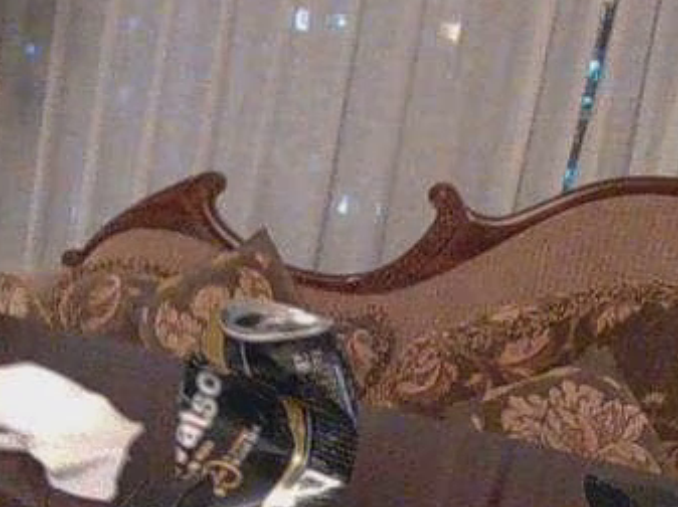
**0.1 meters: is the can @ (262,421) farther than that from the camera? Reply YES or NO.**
YES

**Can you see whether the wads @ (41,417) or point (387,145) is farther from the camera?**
point (387,145)

